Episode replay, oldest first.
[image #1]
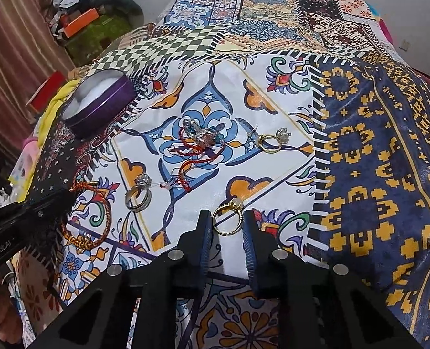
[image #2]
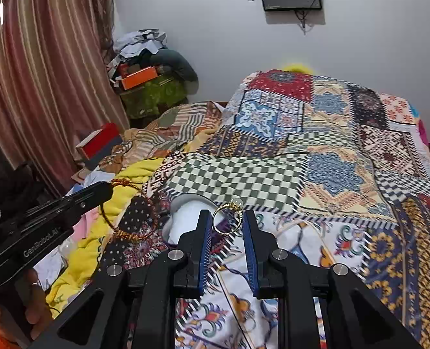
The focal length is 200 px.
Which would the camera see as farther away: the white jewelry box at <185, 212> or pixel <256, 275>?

white jewelry box at <185, 212>

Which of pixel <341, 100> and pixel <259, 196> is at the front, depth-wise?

pixel <259, 196>

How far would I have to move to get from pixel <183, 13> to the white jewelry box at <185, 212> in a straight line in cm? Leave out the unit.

167.2

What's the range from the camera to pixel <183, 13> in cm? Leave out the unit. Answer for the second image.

123.3

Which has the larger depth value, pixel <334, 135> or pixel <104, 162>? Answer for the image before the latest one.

pixel <104, 162>

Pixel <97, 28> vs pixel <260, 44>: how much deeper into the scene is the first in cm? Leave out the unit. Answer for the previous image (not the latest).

76.8

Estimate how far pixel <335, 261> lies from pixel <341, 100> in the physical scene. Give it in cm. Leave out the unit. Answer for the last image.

57.4

